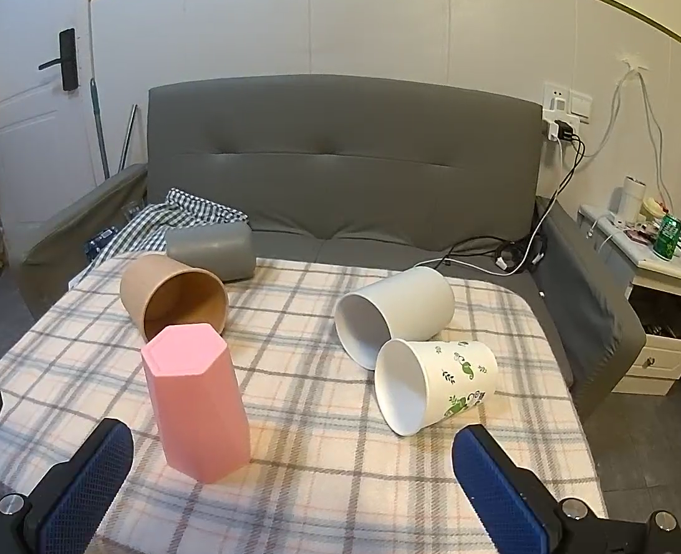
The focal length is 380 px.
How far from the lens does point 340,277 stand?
1.562 ft

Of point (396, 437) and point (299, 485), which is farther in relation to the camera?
point (396, 437)

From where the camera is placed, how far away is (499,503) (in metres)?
0.075

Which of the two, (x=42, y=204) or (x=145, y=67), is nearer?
(x=145, y=67)

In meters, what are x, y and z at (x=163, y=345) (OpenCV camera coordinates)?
(-0.104, 0.040, 0.206)

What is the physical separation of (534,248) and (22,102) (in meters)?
1.980

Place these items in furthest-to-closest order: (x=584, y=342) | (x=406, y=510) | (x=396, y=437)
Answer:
(x=584, y=342) > (x=396, y=437) > (x=406, y=510)

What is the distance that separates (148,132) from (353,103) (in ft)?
2.072

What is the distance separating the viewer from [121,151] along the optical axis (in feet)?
3.773

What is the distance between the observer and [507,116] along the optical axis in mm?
892

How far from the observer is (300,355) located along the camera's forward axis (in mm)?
349

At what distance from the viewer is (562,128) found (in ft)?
2.956

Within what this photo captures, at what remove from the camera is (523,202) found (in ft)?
3.156

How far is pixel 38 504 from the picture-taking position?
1.96 inches

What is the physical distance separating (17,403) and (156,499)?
185 mm

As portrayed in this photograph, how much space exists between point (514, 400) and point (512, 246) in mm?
774

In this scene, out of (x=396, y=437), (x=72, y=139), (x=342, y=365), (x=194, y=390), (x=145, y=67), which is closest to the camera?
(x=194, y=390)

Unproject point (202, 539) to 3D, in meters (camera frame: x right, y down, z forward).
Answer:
(-0.081, 0.161, 0.184)

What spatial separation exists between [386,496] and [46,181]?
5.776ft

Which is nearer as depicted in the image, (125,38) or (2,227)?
(125,38)

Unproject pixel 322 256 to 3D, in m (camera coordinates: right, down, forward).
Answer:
(-0.044, -0.051, 0.960)

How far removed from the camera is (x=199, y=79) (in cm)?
103.7

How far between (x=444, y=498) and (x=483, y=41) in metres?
1.108
